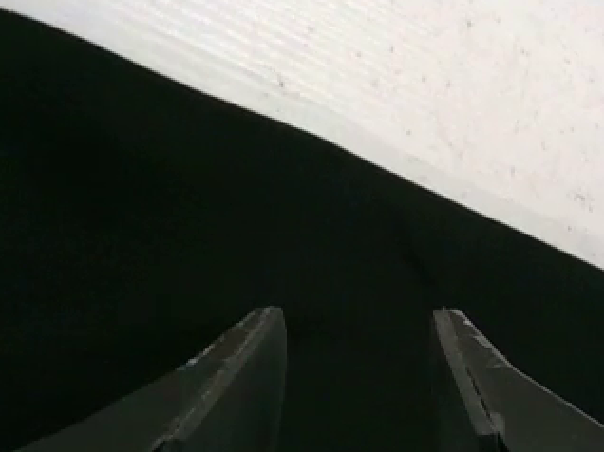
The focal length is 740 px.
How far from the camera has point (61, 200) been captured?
0.718 feet

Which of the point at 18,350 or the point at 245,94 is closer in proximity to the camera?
the point at 18,350

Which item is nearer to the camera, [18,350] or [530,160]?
[18,350]

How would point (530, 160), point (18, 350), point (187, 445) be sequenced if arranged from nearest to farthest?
point (187, 445) → point (18, 350) → point (530, 160)

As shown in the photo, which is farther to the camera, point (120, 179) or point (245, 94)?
point (245, 94)

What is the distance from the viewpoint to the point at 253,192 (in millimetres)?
253

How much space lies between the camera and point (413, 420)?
272 mm

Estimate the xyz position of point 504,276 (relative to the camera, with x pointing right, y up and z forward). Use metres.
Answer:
(0.087, -0.022, 0.310)

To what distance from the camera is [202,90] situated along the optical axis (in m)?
0.252

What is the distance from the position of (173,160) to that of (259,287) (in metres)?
0.049

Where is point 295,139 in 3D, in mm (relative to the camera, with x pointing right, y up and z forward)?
(-2, 31, 267)

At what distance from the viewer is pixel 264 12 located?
10.66 inches

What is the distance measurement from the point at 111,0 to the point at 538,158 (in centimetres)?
20.2

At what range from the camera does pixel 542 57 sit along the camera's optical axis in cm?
35.5

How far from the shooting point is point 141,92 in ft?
0.783

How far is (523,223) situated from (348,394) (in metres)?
0.125

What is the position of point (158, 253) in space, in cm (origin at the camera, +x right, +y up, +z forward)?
(-4.3, -0.9, 23.1)

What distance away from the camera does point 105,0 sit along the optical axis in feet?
0.786

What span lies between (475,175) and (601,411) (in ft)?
0.419

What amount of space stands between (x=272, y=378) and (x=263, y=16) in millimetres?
163

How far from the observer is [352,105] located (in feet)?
0.937

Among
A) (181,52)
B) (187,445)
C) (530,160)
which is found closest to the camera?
(187,445)

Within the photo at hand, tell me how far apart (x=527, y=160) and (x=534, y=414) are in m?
0.268
